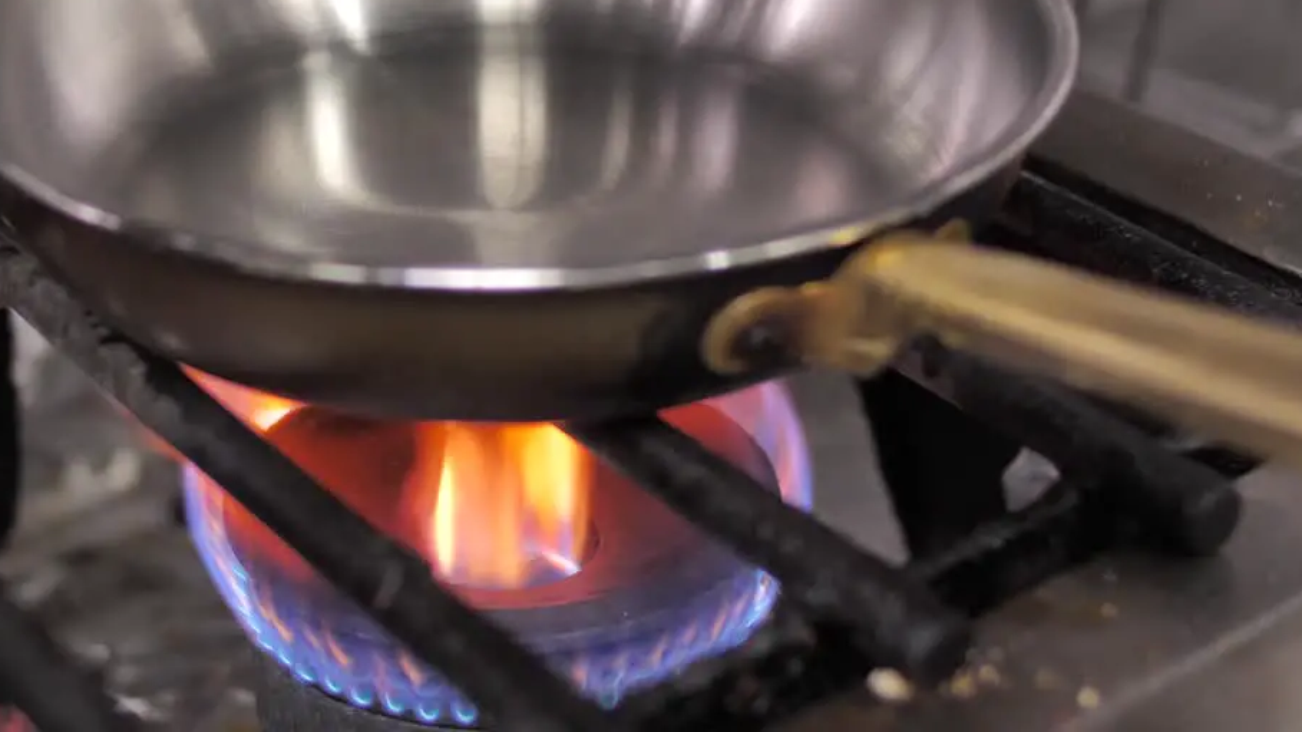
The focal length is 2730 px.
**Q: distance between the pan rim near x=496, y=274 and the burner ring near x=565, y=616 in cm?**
Roughly 14.4 cm.

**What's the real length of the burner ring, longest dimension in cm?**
Roughly 14.6 cm.

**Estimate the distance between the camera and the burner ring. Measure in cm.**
Roughly 67.3 cm.

